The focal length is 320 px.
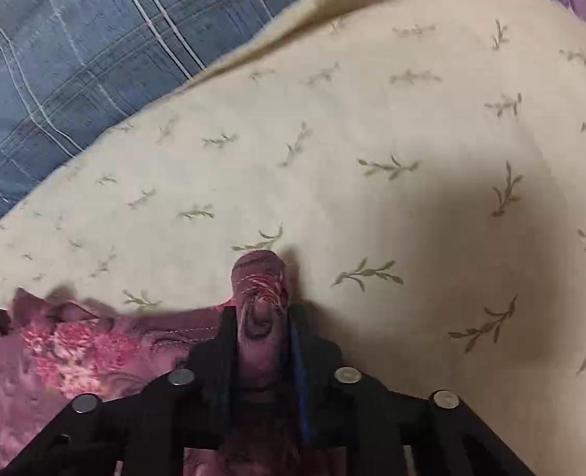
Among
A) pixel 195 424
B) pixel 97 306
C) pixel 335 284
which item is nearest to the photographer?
pixel 195 424

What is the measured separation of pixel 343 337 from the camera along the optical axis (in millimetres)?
133

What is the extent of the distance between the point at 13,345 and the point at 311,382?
0.199m

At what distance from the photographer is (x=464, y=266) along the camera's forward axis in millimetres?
123

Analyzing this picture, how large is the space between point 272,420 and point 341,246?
0.082 m

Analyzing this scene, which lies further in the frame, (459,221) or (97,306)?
(97,306)

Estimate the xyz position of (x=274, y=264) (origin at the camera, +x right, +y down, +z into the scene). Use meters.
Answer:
(-0.007, 0.010, 0.131)

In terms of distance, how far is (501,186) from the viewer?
126 mm

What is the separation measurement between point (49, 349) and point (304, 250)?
0.151 meters

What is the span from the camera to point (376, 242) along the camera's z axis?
0.143 metres

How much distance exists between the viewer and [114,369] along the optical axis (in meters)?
0.129

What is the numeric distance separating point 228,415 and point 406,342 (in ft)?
0.257

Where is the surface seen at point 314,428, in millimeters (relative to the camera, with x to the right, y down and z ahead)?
(6, 46, 71)

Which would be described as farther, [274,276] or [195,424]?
[274,276]

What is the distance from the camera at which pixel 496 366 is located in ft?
0.344

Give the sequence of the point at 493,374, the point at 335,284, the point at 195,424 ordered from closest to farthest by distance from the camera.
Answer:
the point at 195,424 → the point at 493,374 → the point at 335,284

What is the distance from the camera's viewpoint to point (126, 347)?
134 mm

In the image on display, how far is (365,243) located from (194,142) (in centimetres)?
13.8

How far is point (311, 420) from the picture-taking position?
7.2 cm

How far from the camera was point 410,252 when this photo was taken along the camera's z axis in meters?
0.135

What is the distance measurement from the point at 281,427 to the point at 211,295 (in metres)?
0.089

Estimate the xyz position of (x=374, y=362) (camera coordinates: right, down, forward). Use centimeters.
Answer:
(3.3, 5.0, 12.4)

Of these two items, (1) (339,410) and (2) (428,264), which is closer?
(1) (339,410)
